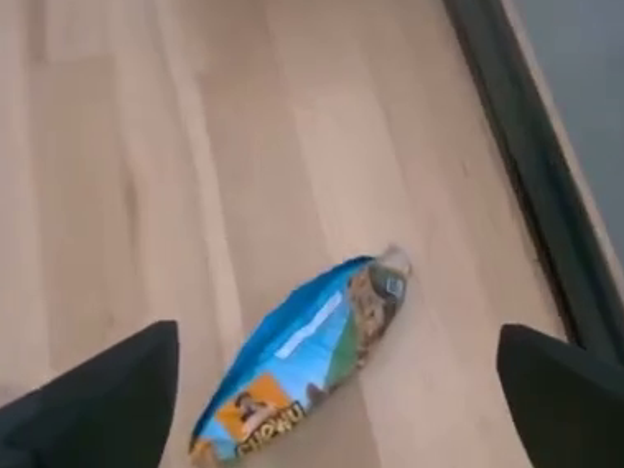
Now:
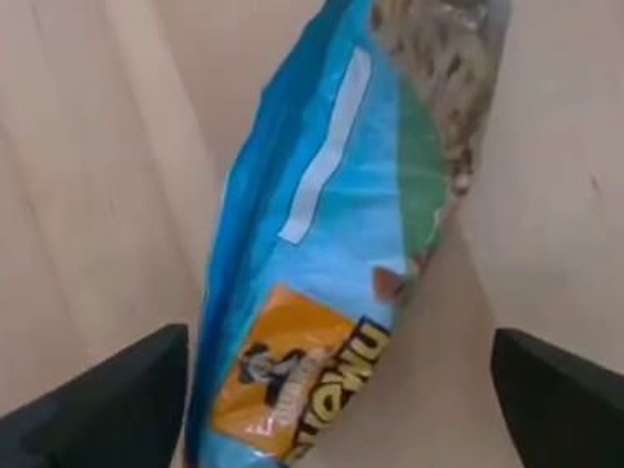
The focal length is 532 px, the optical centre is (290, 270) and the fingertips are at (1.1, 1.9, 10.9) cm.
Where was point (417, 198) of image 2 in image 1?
[338, 361]
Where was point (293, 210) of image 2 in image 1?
[285, 345]
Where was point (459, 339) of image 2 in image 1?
[355, 450]
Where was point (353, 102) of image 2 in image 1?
[328, 311]
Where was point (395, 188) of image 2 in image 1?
[331, 353]
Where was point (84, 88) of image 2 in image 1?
[190, 295]
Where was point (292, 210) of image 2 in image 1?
[285, 344]
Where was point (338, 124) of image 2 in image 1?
[318, 317]
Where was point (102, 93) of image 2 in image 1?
[199, 299]
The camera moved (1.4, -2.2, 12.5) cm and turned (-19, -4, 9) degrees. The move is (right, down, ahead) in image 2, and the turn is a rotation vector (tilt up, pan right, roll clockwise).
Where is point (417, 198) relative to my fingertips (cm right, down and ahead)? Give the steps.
Match in image 1: (338, 361)
Lens distortion: small
Without the rotation = (338, 361) rotated by (19, 4, -9) degrees = (376, 172)
Parallax in x = 376 - 417 = -41 px
Pixels from centre = 376 - 290 = 86 px
Depth = (focal length * move right - pixels from centre * move ahead) / parallax = (532 * 1.4 - 86 * 12.5) / (-41) = (744.8 - 1075) / (-41) = -330.2 / (-41) = 8.1 cm
Right of the camera = (x - centre x) * depth / focal length = (417 - 290) * 8.1 / 532 = 1.9 cm
Down from the camera = (y - centre y) * depth / focal length = (198 - 270) * 8.1 / 532 = -1.1 cm
Offset = (right, down, depth) - fingertips = (1.9, -1.1, 8.1) - (1.1, 1.9, 10.9) = (0.8, -3.0, -2.8) cm
Would closing now pinch that exact spot? no
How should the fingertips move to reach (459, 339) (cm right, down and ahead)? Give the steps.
Match in image 1: (355, 450)
Lens distortion: small
Without the rotation = (355, 450) rotated by (19, 4, -9) degrees = (402, 254)
Parallax in y = 254 - 339 = -85 px
Pixels from centre = 254 - 270 = -16 px
Depth = (focal length * move down - pixels from centre * move ahead) / parallax = (532 * (-2.2) - (-16) * 12.5) / (-85) = (-1170.4 - (-200)) / (-85) = -970.4 / (-85) = 11.4 cm
Right of the camera = (x - centre x) * depth / focal length = (459 - 290) * 11.4 / 532 = 3.6 cm
Down from the camera = (y - centre y) * depth / focal length = (339 - 270) * 11.4 / 532 = 1.5 cm
Offset = (right, down, depth) - fingertips = (3.6, 1.5, 11.4) - (1.1, 1.9, 10.9) = (2.5, -0.4, 0.5) cm
Would closing now pinch that exact spot? maybe
